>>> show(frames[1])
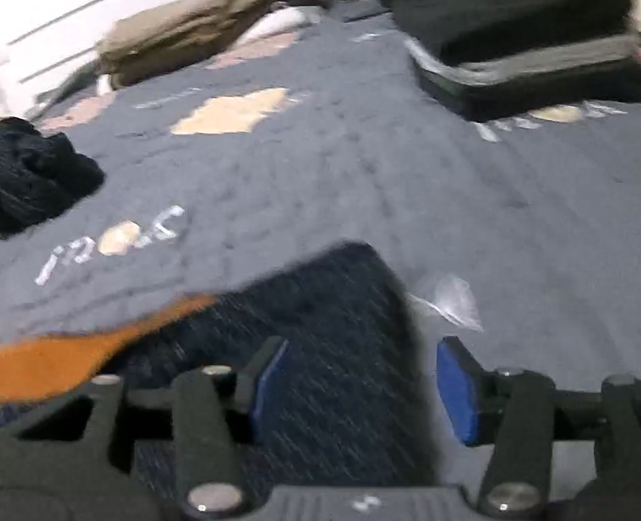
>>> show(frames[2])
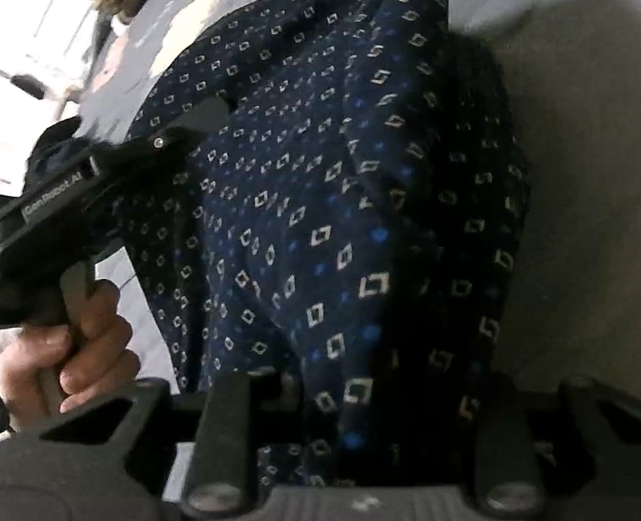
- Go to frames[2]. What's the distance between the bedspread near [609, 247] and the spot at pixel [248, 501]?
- 0.190 m.
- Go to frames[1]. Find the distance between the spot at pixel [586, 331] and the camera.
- 0.283 m.
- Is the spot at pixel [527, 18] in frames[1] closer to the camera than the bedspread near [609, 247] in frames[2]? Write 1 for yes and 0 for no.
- 0
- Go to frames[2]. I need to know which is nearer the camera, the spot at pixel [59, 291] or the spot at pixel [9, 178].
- The spot at pixel [59, 291].
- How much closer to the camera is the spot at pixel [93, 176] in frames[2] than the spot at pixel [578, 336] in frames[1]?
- 0.057 m.
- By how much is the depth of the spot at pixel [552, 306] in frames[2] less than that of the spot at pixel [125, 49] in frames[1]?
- 1.152 m.
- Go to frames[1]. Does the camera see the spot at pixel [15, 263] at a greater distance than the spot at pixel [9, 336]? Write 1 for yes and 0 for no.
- 1
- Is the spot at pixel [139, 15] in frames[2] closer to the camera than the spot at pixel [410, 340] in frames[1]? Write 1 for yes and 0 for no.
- 0
